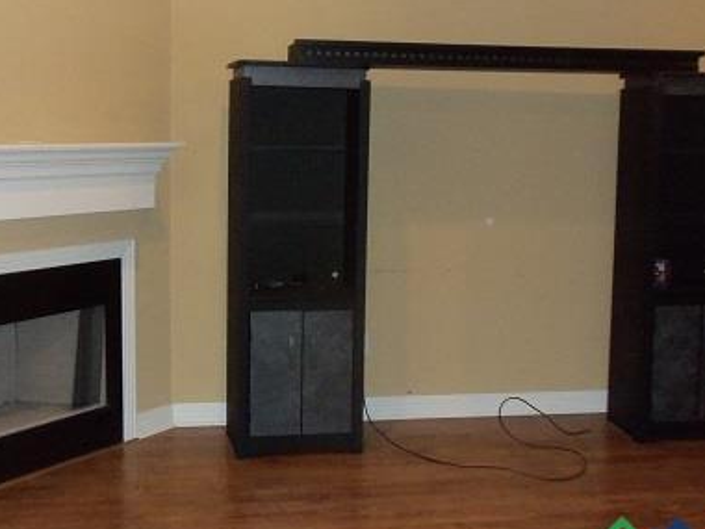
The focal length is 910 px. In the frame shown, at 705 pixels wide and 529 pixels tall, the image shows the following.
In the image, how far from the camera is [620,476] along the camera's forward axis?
13.8ft

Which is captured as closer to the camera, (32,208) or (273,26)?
(32,208)

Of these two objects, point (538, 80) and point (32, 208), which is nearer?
point (32, 208)

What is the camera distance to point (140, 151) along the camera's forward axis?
3.93 m

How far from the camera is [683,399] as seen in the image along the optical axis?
4630 millimetres

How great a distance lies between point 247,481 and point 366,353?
1090 mm

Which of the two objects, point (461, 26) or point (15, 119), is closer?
point (15, 119)

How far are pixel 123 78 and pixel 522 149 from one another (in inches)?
81.7

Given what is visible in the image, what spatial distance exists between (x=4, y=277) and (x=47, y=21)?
109cm

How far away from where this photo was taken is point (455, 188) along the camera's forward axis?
4742 millimetres

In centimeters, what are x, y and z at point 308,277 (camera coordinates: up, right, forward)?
(-6, -22, 448)

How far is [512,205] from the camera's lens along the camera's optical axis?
4826 mm

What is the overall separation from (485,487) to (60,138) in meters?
2.36

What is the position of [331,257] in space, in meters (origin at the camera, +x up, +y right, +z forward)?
(0.04, -0.11, 4.52)

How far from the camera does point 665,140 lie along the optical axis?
4.62 meters

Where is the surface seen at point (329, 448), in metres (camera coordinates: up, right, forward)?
(-0.86, -0.11, 4.31)

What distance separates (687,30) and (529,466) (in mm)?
2432

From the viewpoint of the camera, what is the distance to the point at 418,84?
462cm

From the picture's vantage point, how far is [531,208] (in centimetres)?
485

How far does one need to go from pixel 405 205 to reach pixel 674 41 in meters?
1.67

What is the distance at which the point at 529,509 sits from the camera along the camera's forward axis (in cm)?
378
